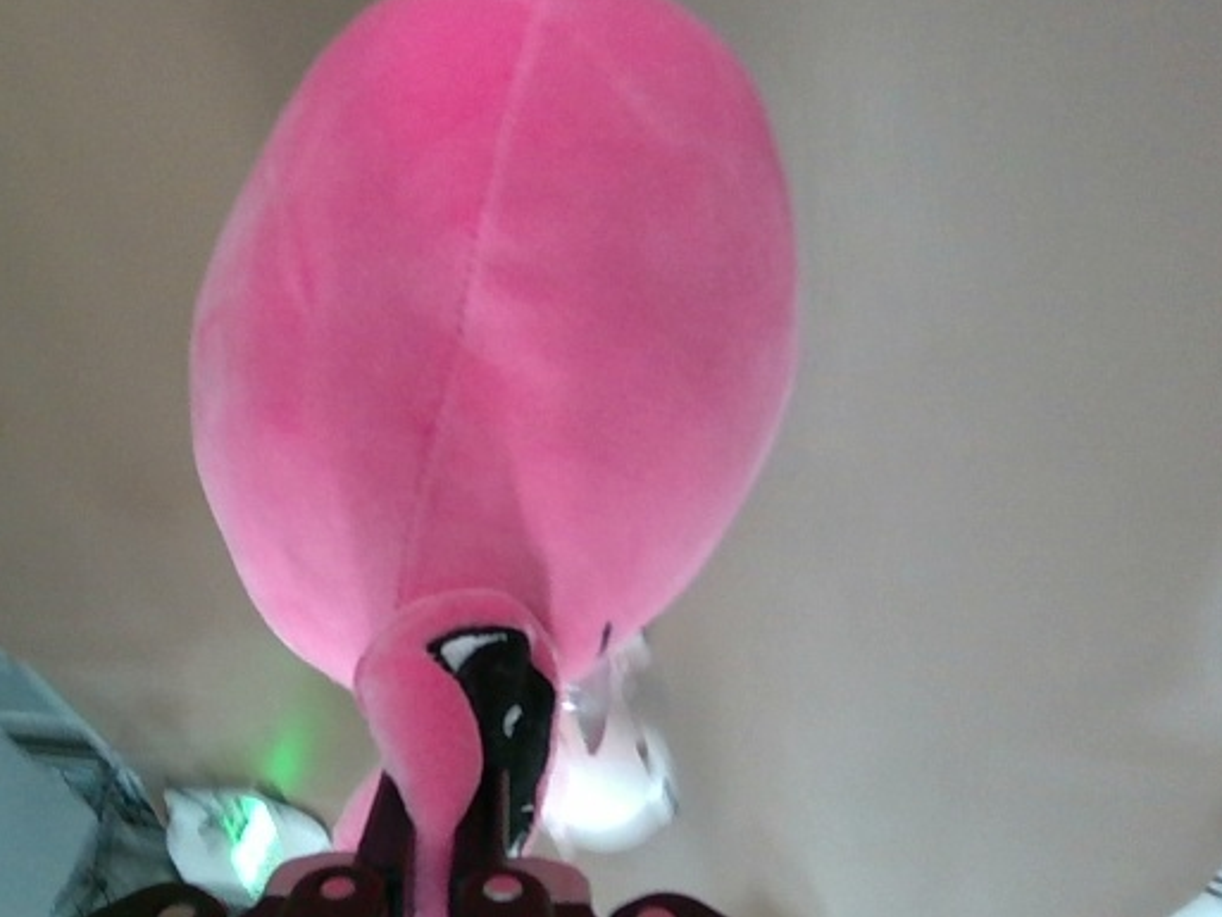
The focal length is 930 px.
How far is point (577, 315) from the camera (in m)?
0.194
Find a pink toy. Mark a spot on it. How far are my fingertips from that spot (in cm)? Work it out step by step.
Where the fingertips would meet: at (442, 859), depth ≈ 16.4 cm
Pink toy: at (496, 339), depth ≈ 19.0 cm
Ahead = object depth - fingertip depth = 19.0 - 16.4 = 2.6 cm
Right of the fingertips ≈ 1.0 cm
Down from the fingertips ≈ -9.7 cm
Straight-line distance = √(ahead² + right² + down²) = √(2.6² + 1.0² + (-9.7)²) = 10.1 cm
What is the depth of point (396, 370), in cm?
19.1
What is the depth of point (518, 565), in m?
0.184
